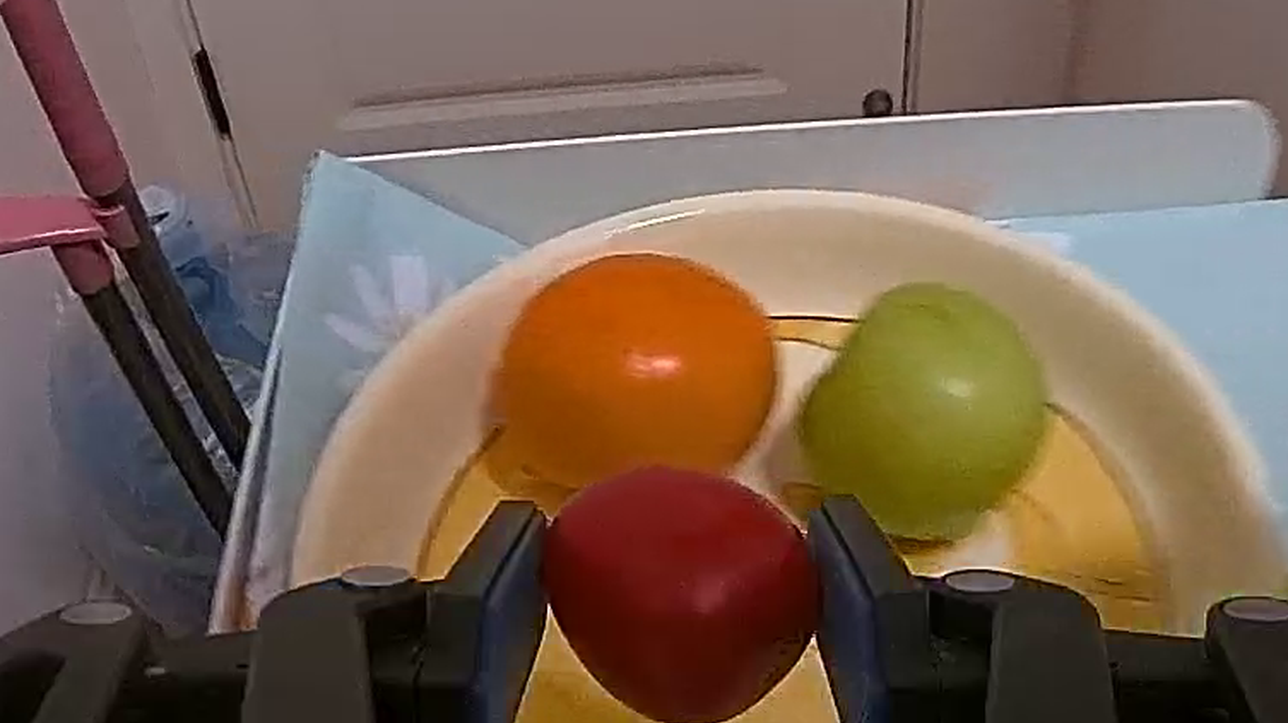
- Need depth of the larger red fruit at pixel column 683, row 590 from the camera. Use m.
- 0.134 meters
- What's the grasp width for the larger red fruit at pixel column 683, row 590 (m)?
- 0.031 meters
- The green fruit at pixel column 931, row 412 is how far from the camera (m)?
- 0.247 meters
